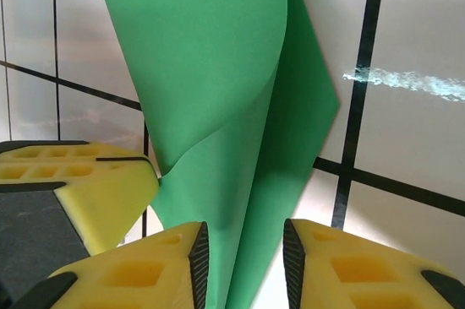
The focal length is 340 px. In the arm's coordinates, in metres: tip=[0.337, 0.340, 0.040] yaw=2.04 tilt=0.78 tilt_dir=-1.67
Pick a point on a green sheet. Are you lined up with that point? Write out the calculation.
Green sheet: at (202, 3)
Going straight down, the gripper lands at: (295, 210)
Error right in the image ≈ -0.035 m
Error up in the image ≈ 0.075 m
Image right, in the arm's axes = (cos(yaw), sin(yaw)) = (cos(2.04), sin(2.04)) = (-0.452, 0.892)
Image up, in the arm's axes = (-sin(yaw), cos(yaw)) = (-0.892, -0.452)
Move = error right · image right + error up · image up = -0.035 · (-0.452, 0.892) + 0.075 · (-0.892, -0.452) = (-0.051, -0.065) m
New position = tip + move = (0.337, 0.340) + (-0.051, -0.065) = (0.286, 0.275) m
Length of the move = √((-0.051)² + (-0.065)²) = 0.083 m
Lined up (within 0.02 m)? 0.083 ≥ 0.02, so no
